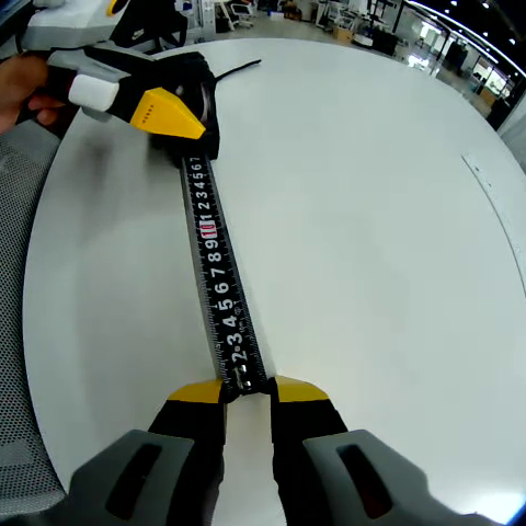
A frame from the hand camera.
Compute the depth of the black tape measure at (226, 311) in camera coordinates.
Answer: It's roughly 12.5 cm from the lens.
Width across the black tape measure at (226, 311), please.
Answer: About 2.3 cm across.
